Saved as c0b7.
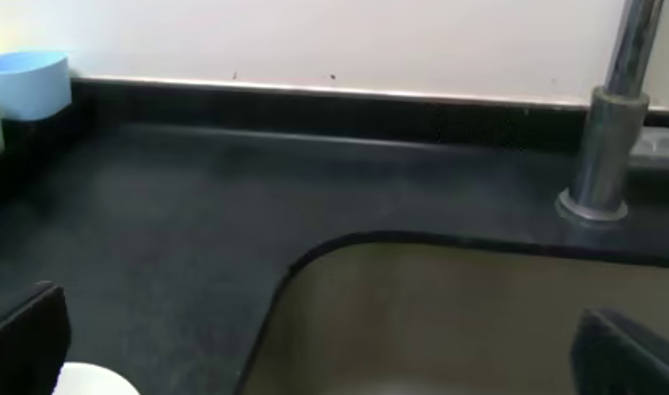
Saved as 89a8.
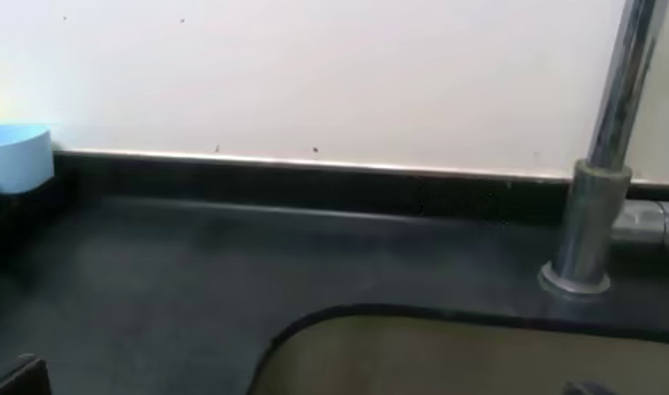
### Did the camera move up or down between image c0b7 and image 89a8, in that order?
Up.

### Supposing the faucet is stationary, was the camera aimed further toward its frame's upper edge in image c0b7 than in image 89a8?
No.

